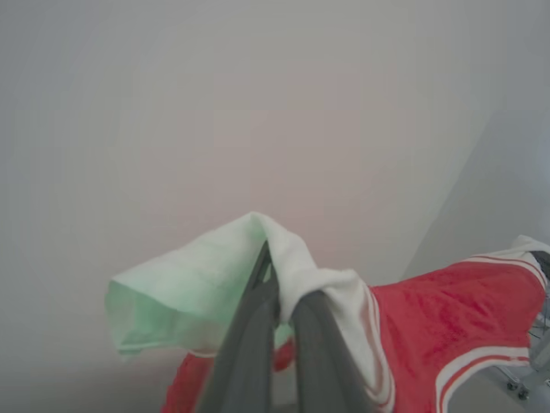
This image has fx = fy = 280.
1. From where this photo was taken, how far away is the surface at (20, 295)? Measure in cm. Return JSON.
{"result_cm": 29.9}
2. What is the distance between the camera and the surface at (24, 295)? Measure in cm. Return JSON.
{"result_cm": 30.1}
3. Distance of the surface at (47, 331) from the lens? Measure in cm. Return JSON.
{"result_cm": 32.4}
